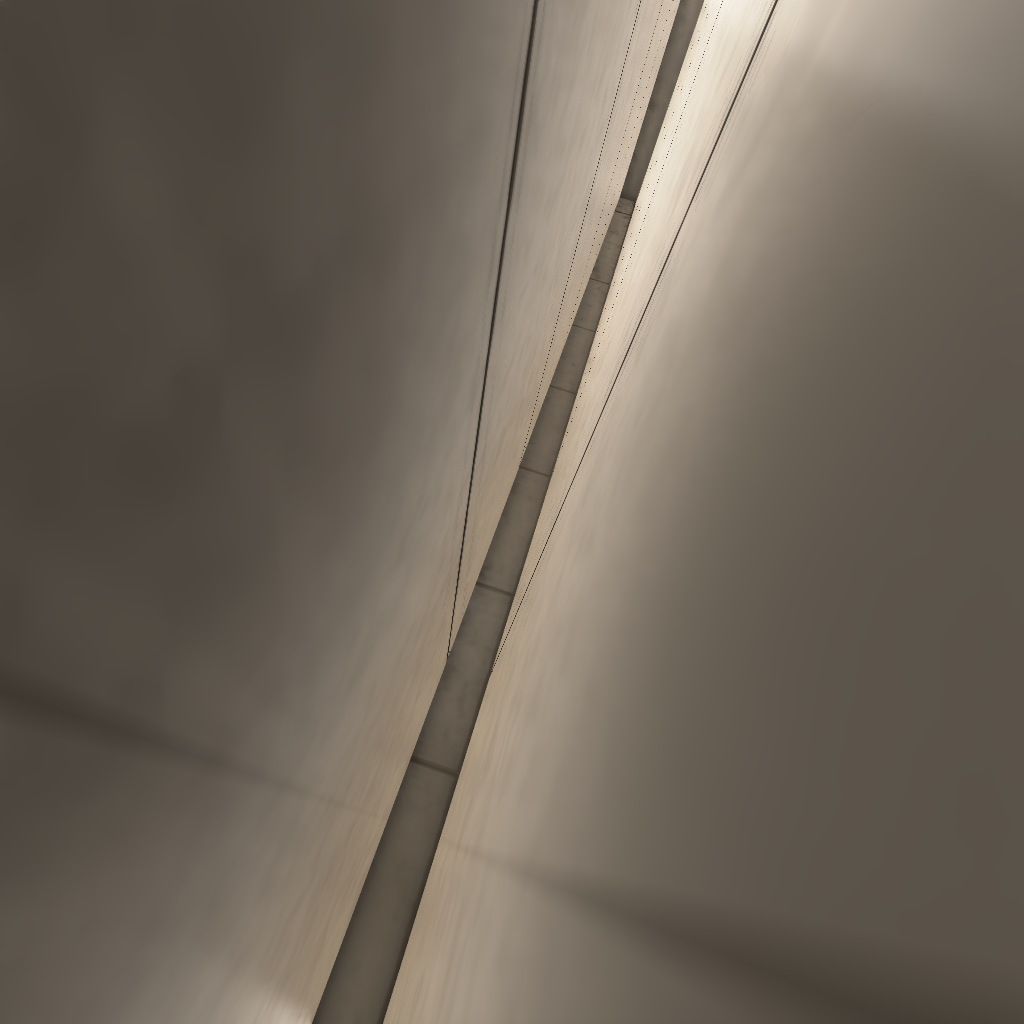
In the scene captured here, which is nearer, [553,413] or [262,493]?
[262,493]

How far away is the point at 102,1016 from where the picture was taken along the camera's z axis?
0.418 feet

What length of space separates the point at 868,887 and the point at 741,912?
1.7 cm

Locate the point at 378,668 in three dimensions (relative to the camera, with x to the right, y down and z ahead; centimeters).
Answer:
(-9.8, 11.4, 33.6)

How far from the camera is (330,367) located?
0.135 m

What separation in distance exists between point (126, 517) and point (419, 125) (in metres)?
0.139

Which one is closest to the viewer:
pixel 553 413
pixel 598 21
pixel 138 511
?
pixel 138 511

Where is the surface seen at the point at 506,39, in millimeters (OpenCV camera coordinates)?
(-2, -193, 187)

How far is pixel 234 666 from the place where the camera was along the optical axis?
0.136 metres

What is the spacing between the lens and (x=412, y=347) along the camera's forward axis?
0.640 ft

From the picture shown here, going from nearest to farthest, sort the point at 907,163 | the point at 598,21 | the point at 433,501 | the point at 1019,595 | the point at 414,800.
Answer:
the point at 1019,595 < the point at 907,163 < the point at 433,501 < the point at 598,21 < the point at 414,800

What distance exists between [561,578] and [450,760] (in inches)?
30.58

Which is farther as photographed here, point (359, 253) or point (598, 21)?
point (598, 21)

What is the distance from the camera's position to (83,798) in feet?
0.310

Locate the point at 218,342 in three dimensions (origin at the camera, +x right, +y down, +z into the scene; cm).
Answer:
(-5.8, -3.4, 9.1)

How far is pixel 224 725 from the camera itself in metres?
0.142

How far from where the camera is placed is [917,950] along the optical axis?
2.8 centimetres

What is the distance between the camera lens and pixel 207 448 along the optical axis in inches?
3.82

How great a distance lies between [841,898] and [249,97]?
13.1 cm

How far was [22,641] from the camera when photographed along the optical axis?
7.2cm

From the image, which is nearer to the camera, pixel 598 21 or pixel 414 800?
pixel 598 21

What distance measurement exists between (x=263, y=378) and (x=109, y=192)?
0.046 metres

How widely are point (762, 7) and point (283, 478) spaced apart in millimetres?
313
